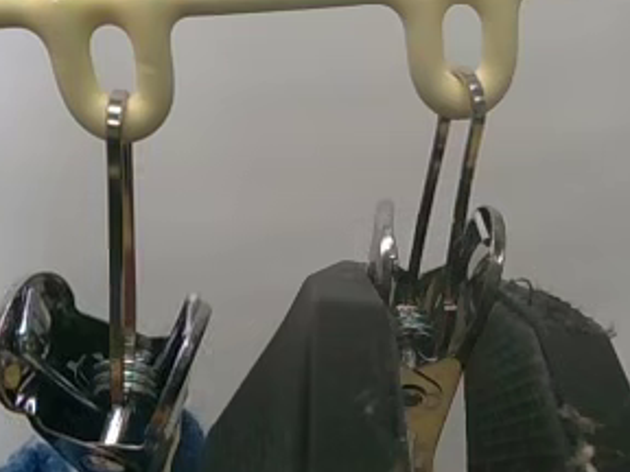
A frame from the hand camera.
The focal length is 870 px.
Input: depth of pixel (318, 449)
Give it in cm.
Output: 6.5 cm
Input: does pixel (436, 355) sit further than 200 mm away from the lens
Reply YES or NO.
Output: NO
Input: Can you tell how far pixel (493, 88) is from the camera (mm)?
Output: 118 mm
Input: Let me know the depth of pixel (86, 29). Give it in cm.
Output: 11.3 cm
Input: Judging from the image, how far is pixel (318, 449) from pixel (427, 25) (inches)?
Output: 2.5 in
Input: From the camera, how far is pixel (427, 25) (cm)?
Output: 11.1 cm
